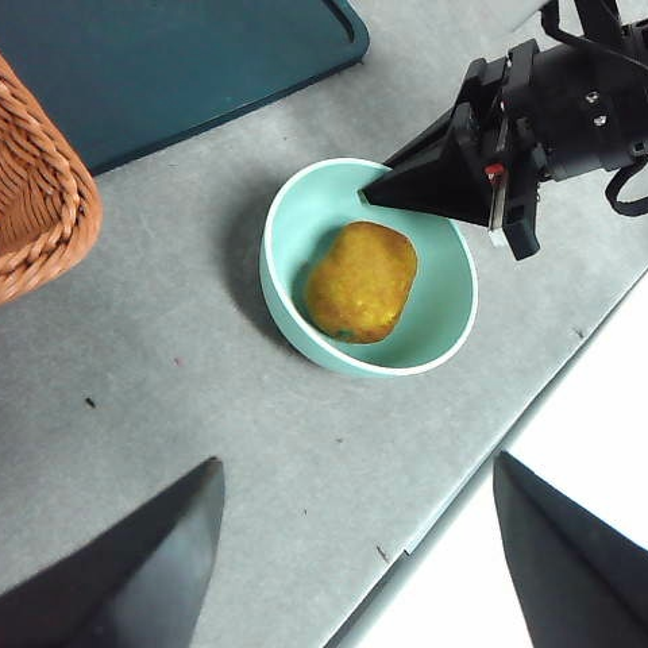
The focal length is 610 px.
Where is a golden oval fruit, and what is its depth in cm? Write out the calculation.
Position in the image: (362, 281)
Opposite edges: (317, 262), (405, 303)
Size in the image = √((405 - 317)² + (303 - 262)²) = 97 px
Real size ≈ 5.1 cm
Distance = focal length × real size / size in the image = 610 × 5.1 / 97 = 32.1 cm
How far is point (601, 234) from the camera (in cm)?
48.7
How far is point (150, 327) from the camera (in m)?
0.30
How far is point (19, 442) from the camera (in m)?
0.26
